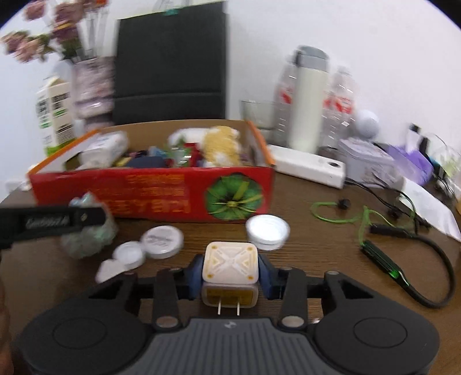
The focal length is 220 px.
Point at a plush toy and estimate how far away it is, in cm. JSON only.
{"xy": [221, 148], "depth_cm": 30.7}
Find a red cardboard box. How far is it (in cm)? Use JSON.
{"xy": [234, 193], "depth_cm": 21.1}
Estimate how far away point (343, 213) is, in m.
0.262
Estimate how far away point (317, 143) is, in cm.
38.5
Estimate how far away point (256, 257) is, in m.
0.129
